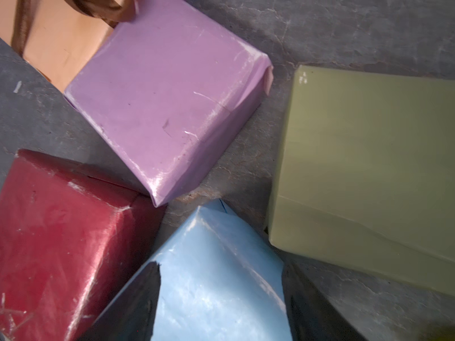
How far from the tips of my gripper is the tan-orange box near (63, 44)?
approximately 259 mm
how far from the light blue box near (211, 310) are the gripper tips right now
approximately 47 mm
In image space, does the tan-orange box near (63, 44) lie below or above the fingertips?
above
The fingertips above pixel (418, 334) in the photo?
yes
